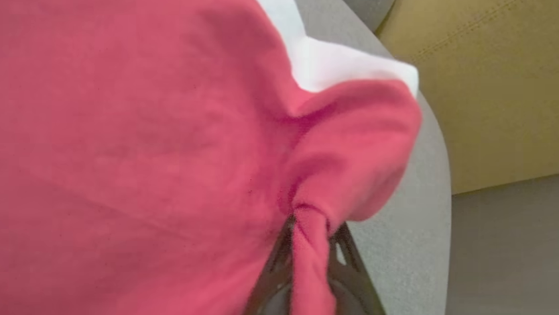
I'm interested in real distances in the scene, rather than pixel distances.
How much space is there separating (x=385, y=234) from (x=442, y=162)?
15.8cm

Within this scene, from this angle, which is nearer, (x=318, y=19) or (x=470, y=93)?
(x=318, y=19)

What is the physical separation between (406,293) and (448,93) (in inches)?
10.51

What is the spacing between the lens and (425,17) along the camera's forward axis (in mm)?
398

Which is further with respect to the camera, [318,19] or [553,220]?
[553,220]

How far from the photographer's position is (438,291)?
253 millimetres

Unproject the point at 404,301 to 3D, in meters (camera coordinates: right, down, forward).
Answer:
(0.086, 0.099, 0.212)

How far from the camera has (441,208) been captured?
29.9 centimetres

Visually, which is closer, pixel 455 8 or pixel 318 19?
pixel 318 19

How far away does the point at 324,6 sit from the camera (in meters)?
0.282

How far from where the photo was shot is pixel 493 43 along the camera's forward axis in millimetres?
333

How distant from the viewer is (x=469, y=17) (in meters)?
0.346

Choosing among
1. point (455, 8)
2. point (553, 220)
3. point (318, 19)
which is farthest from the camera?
point (553, 220)

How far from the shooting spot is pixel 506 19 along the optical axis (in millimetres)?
318

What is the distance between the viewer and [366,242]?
20.2 centimetres

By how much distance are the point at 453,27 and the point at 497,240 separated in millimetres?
332

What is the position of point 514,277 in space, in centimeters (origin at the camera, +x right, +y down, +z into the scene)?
(34.2, 17.3, 43.3)

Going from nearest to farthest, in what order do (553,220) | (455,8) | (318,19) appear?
(318,19)
(455,8)
(553,220)

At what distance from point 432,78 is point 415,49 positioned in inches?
1.60

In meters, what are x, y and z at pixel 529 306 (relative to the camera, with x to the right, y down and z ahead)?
(0.343, 0.202, 0.400)

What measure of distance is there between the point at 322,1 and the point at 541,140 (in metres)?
0.322

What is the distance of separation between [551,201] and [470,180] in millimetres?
117

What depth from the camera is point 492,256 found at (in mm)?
472
